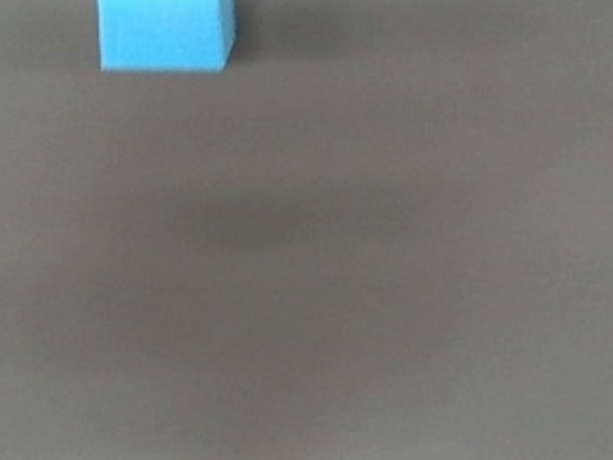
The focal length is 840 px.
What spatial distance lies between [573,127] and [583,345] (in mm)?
147

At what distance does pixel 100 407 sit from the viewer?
0.553 m

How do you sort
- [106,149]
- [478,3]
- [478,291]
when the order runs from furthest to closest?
[478,291] → [106,149] → [478,3]

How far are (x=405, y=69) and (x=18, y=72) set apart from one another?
0.210m

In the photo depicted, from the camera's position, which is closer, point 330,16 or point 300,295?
point 330,16

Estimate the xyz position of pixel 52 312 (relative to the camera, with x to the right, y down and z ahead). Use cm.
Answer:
(-16.0, 5.2, 51.9)

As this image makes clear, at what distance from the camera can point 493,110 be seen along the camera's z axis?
1.517 feet

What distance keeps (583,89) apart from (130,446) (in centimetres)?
37.1

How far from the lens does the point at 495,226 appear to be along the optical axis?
19.44 inches

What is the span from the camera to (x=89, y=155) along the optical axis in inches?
18.62

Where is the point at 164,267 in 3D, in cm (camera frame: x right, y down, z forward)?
(-8.7, 2.3, 50.5)

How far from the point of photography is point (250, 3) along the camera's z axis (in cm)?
43.5

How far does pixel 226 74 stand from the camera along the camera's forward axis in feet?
1.481

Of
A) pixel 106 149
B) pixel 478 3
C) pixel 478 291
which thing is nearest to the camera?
pixel 478 3

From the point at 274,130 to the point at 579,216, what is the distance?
18.6 centimetres

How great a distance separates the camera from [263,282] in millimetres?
510

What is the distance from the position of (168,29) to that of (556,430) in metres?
0.370

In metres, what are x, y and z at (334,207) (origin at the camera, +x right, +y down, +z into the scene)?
(0.016, -0.013, 0.488)

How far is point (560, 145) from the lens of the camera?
0.471 metres

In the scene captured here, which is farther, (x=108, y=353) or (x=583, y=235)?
(x=108, y=353)

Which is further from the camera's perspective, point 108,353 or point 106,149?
point 108,353

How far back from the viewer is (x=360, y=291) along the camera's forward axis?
20.22 inches

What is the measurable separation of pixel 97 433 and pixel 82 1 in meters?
0.291
